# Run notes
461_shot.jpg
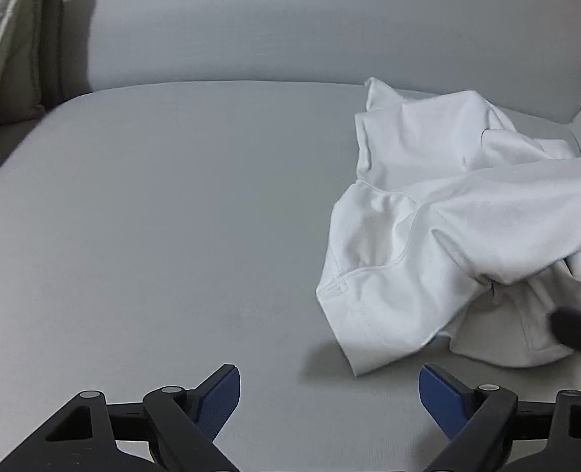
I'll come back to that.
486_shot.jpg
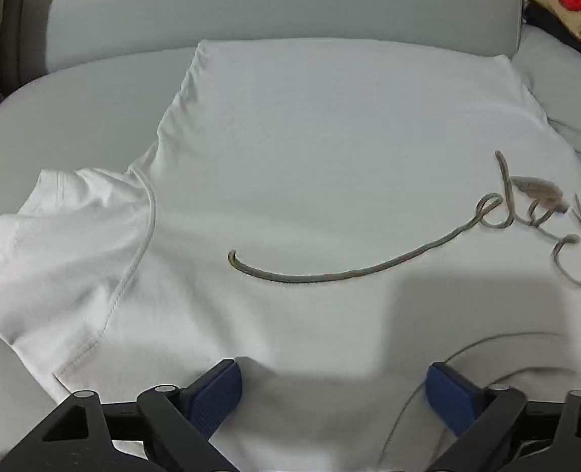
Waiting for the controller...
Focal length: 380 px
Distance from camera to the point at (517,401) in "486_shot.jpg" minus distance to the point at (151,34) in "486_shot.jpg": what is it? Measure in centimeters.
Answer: -39
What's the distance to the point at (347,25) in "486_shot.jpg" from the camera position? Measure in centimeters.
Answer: 45
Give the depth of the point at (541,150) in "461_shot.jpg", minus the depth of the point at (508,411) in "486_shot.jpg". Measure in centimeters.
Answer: 20
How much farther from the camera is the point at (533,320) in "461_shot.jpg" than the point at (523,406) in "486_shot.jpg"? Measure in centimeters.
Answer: 14
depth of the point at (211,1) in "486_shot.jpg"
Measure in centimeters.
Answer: 43
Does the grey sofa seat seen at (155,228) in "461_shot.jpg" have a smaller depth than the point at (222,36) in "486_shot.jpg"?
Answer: yes
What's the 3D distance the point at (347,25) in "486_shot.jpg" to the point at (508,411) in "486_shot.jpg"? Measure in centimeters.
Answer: 51
